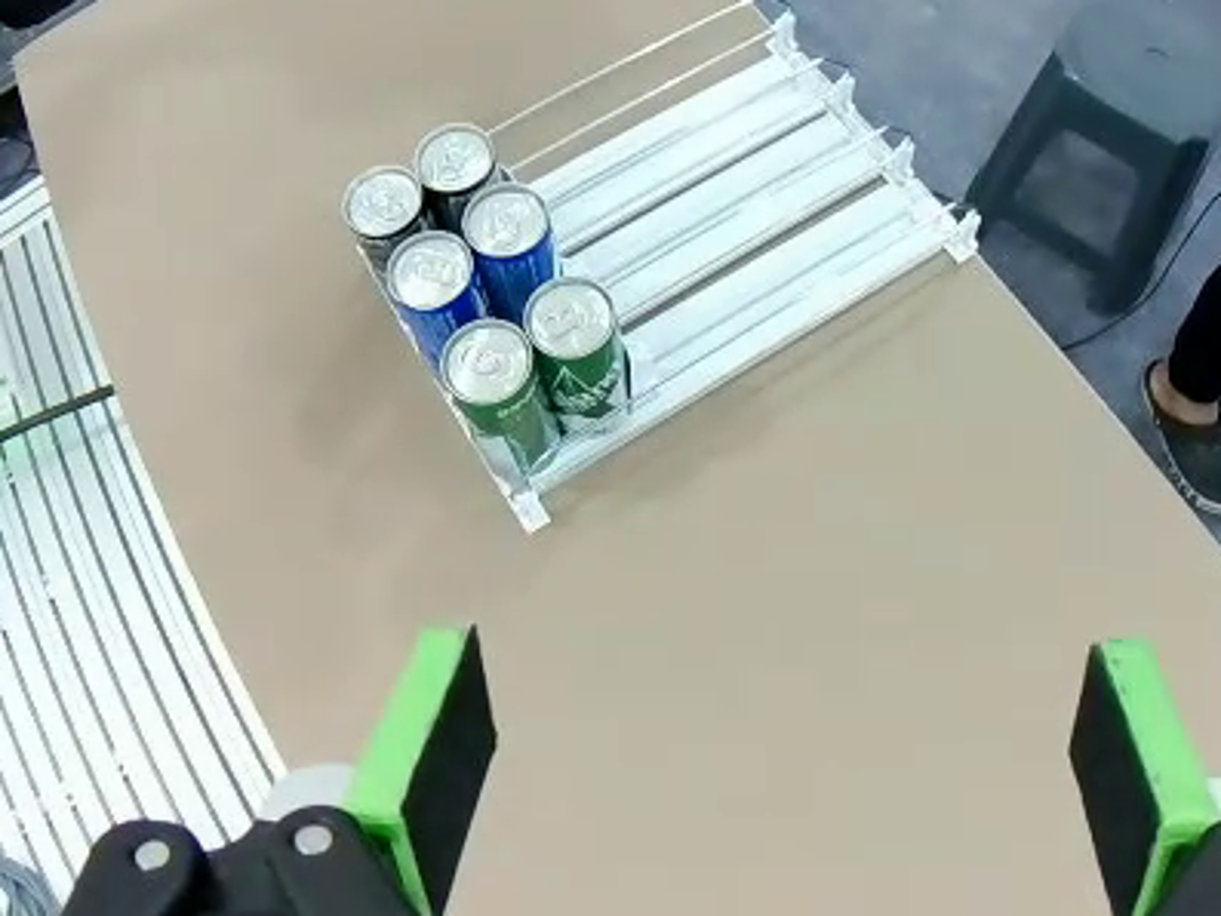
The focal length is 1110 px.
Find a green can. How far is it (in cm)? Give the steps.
Location: (490, 373)
Edge pixels: (465, 414), (537, 379)
Size in pixels = sqrt((537 - 465)^2 + (414 - 379)^2) = 80 px
Physical size: about 4.4 cm
Distance from the camera = focal length * physical size / size in pixels = 1110 * 4.4 / 80 = 61.0 cm
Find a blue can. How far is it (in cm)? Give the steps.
Location: (509, 235)
Edge pixels: (477, 264), (552, 236)
Size in pixels = sqrt((552 - 477)^2 + (264 - 236)^2) = 80 px
Physical size: about 4.7 cm
Distance from the camera = focal length * physical size / size in pixels = 1110 * 4.7 / 80 = 65.2 cm
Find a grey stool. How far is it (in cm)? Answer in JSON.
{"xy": [1139, 81], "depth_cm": 146.3}
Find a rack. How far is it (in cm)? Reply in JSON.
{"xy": [736, 219], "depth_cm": 80.0}
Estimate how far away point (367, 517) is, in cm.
70.4
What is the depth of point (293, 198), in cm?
80.4
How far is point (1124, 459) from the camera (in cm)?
73.6
